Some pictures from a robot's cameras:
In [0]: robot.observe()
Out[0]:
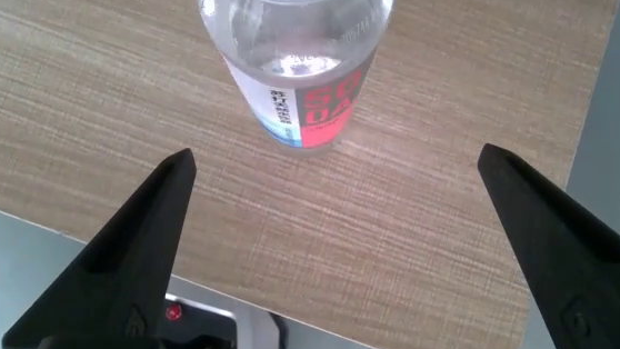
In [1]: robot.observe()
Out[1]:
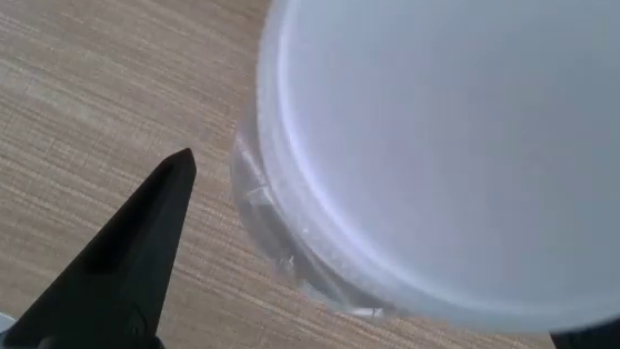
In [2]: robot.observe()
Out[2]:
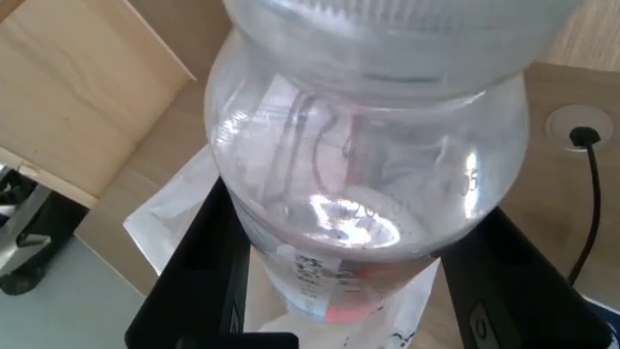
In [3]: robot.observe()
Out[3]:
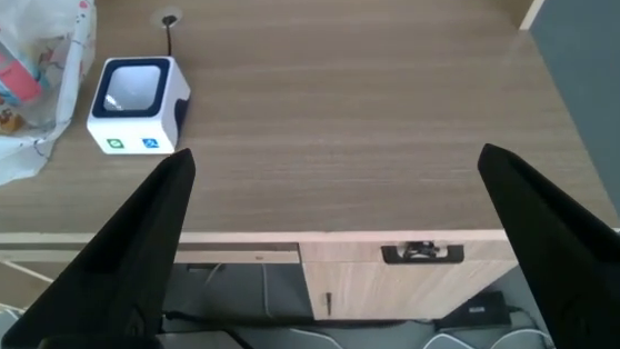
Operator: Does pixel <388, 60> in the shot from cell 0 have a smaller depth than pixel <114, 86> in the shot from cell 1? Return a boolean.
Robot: False
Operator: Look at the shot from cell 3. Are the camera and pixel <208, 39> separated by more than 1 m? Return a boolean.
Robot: False
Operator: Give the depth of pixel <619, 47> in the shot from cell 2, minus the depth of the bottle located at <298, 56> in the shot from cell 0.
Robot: 0.273 m.
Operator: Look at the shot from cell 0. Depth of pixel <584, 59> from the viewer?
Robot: 0.268 m.
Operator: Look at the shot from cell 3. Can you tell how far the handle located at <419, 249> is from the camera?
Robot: 0.459 m.
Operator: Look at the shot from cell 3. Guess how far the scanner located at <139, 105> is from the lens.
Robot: 0.433 m.
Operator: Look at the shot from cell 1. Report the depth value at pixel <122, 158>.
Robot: 0.225 m.
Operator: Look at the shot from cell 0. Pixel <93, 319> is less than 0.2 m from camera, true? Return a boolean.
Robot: True
